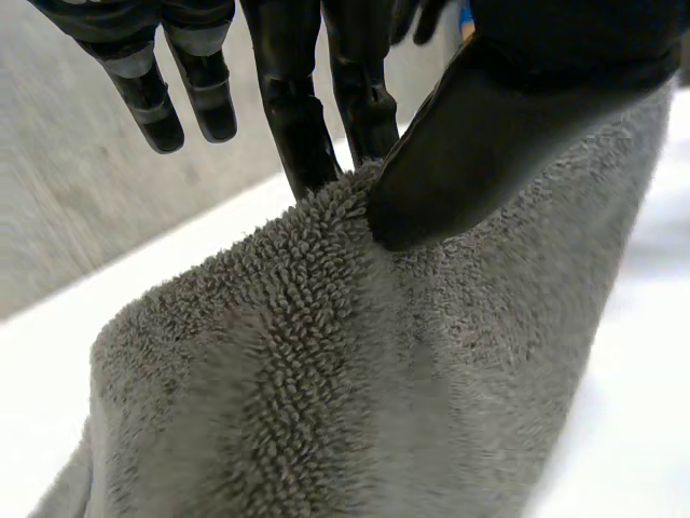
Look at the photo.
### Has the spot at pixel column 127, row 272 got more than 100 cm of space between it and the camera? Format: JSON
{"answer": false}

### Tell me how far it is between the spot at pixel column 127, row 272 and the spot at pixel column 59, row 155. [cm] Format: JSON
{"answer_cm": 18.7}

### How far does the camera sit from the spot at pixel column 47, row 161? [cm] Format: JSON
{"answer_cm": 57.3}

### What's the z-distance of the spot at pixel column 610, row 356 from the camera? [cm] Format: JSON
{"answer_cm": 22.5}

